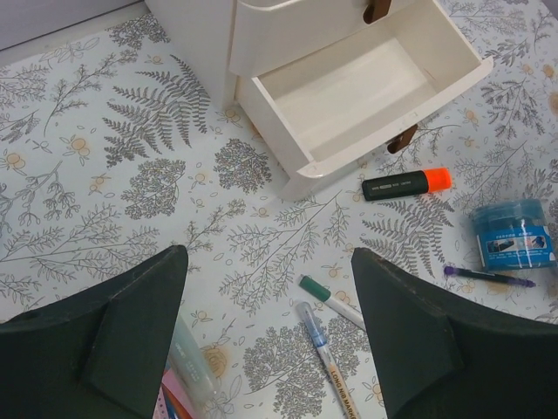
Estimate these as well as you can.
Suppose a robot must pull the orange cap at [438, 178], not push it, so it ends up further off-centre in the image. Which side of the orange cap at [438, 178] should the gripper hold, right or left?
right
Is the orange cap at [438, 178] more or less of a hazard to an arm working on the left side of the view than to one on the right?
less
